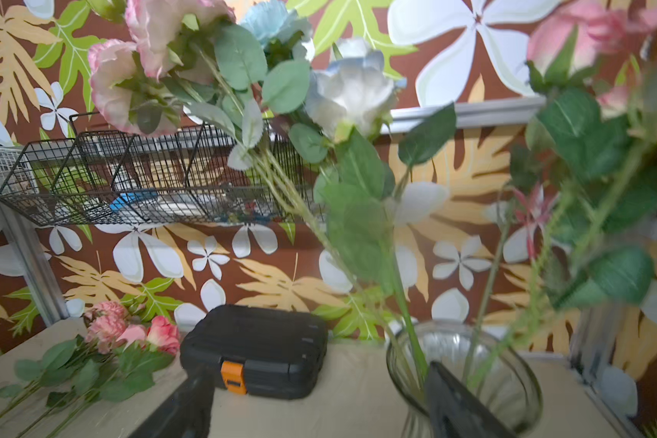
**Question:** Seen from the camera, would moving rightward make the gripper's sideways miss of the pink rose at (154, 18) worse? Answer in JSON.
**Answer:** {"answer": "yes"}

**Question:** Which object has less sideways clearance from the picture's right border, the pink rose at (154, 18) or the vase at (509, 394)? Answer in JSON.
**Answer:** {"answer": "the vase"}

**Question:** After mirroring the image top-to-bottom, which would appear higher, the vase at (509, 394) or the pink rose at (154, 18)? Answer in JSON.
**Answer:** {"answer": "the vase"}

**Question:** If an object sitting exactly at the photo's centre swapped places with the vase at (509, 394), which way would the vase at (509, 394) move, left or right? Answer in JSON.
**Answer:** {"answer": "left"}

